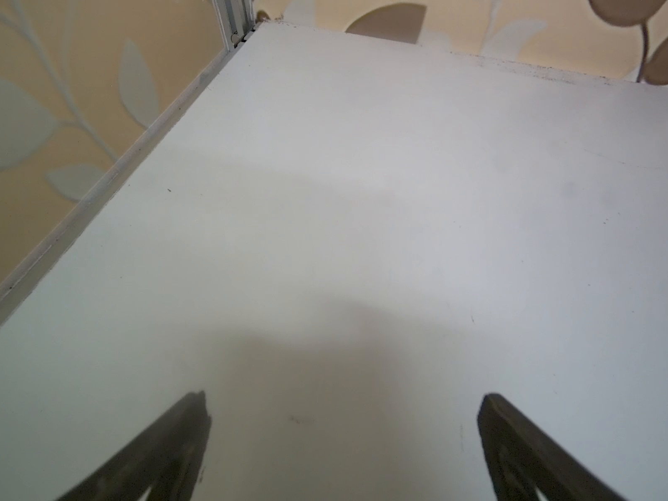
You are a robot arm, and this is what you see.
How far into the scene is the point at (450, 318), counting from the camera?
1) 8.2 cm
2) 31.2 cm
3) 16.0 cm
3) 16.0 cm
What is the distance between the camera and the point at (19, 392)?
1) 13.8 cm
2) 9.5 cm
1) 13.8 cm
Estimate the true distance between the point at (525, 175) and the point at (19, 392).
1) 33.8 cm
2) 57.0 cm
1) 33.8 cm
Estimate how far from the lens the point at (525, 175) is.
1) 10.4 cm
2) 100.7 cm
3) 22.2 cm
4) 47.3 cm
3) 22.2 cm
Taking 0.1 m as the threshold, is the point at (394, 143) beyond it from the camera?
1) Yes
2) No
1) Yes
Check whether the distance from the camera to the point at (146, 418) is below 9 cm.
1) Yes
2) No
2) No
